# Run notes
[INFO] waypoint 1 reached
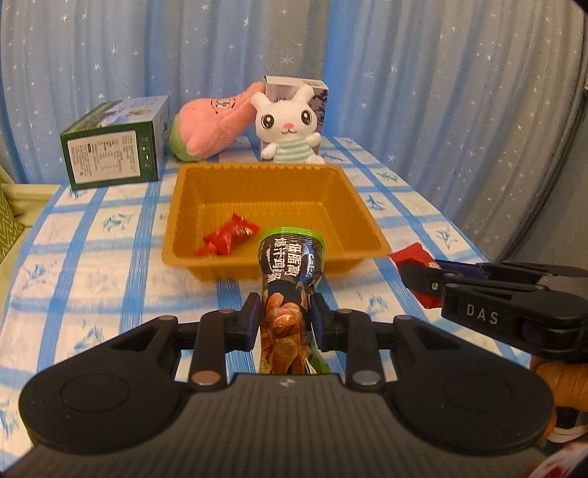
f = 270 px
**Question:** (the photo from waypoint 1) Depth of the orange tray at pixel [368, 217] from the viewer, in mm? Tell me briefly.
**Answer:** Approximately 376 mm.

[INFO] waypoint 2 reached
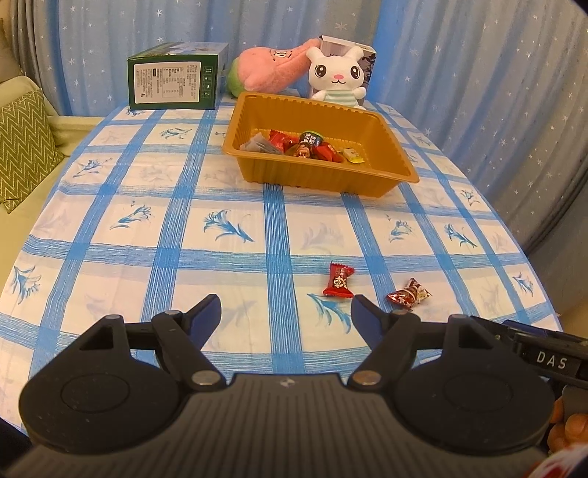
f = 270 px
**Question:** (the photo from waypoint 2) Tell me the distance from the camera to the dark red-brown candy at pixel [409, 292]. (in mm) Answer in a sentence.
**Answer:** The dark red-brown candy at pixel [409, 292] sits about 276 mm away.

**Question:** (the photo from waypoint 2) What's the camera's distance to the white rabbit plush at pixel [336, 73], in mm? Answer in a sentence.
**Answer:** That's 506 mm.

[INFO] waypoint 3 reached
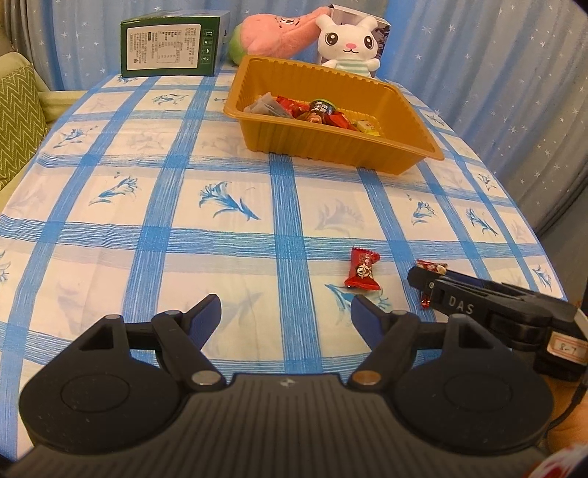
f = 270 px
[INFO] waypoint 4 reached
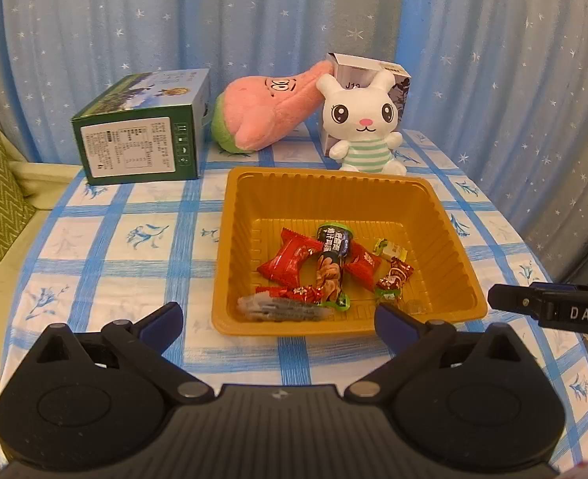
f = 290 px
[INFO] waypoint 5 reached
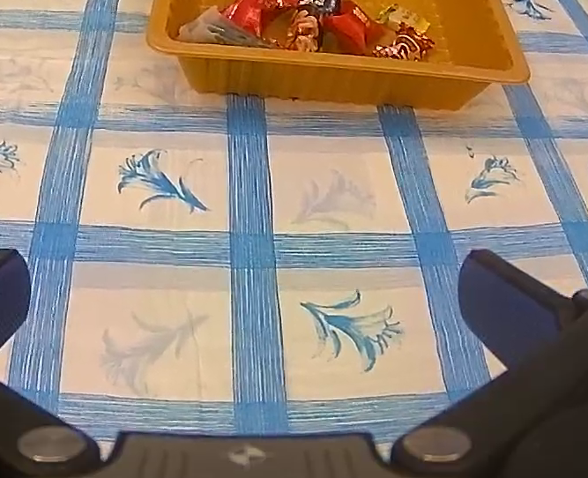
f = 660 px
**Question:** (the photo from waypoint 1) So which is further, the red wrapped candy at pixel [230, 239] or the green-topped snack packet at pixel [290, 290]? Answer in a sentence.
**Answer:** That's the red wrapped candy.

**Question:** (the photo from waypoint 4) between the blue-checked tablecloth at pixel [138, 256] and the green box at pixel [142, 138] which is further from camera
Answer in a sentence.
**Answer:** The green box lies farther out.

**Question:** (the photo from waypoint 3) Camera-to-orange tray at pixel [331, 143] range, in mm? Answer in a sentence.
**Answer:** I'd estimate 305 mm.

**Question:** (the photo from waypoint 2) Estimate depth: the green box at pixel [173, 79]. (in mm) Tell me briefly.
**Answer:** Estimated at 478 mm.

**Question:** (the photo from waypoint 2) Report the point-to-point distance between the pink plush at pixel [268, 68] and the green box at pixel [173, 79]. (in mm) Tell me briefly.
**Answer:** Looks like 216 mm.

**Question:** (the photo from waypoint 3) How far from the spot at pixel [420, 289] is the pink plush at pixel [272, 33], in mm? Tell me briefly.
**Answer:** Somewhere around 547 mm.

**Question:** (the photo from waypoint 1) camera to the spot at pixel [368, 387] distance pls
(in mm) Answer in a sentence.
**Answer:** I'd say 56 mm.

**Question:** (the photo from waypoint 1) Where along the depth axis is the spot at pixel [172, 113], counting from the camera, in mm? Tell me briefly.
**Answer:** Roughly 749 mm from the viewpoint.

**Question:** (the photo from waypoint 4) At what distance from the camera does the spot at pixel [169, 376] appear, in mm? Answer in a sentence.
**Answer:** That's 62 mm.

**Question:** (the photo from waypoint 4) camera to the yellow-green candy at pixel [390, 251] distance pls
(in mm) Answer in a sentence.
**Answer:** I'd estimate 360 mm.

